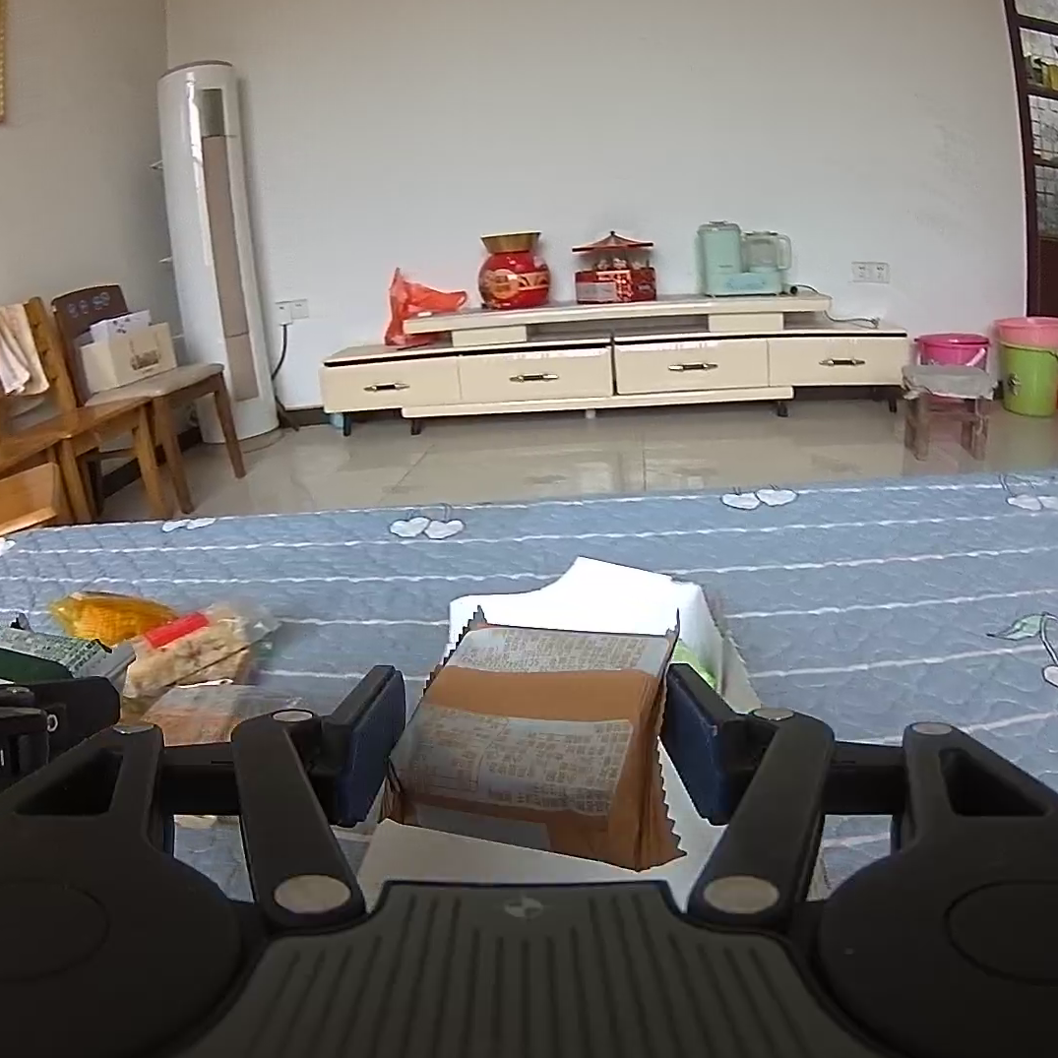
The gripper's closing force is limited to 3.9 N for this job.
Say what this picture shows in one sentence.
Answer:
It shows a gripper's view of brown packets in a white box on a quilted surface, with a living area behind.
the brown snack packet at (538, 749) how wide
(in inches)
Answer:
1.7
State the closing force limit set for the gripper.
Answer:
The closing force limit is 3.9 N.
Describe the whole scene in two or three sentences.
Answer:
A black two-fingered gripper is positioned around brown packaged items in a white box on a blue-grey quilted cover with white stripes. More packaged items lie to the left. In the background are a low cream cabinet with items on top, a tall white floor-standing unit, wooden chairs and some colourful buckets.
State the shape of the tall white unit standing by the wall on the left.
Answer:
It is a tall, upright column with rounded sides.
